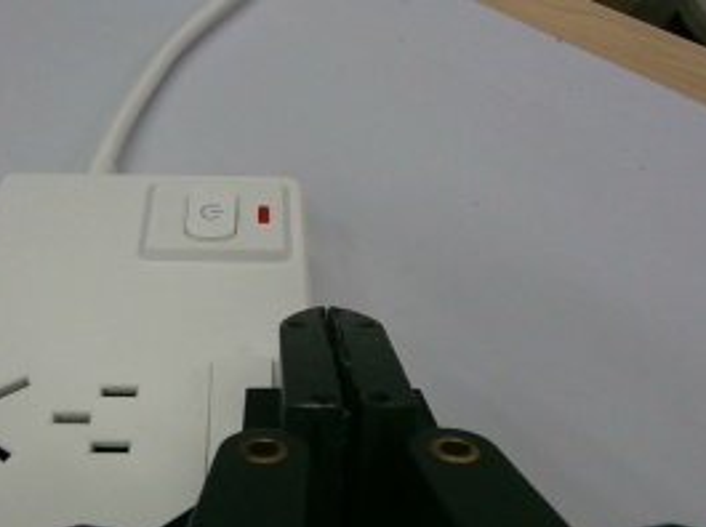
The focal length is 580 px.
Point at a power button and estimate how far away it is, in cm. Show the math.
Location: (211, 203)
Edge pixels: (187, 212), (235, 212)
Apparent span = 235 - 187 = 48 px
Actual span ≈ 1.3 cm
Distance = focal length · actual span / apparent span = 580 · 1.3 / 48 = 15.7 cm
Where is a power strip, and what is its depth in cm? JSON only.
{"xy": [134, 286], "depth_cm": 14.0}
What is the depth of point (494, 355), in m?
0.161
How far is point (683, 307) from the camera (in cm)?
17.3
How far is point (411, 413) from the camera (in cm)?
7.6
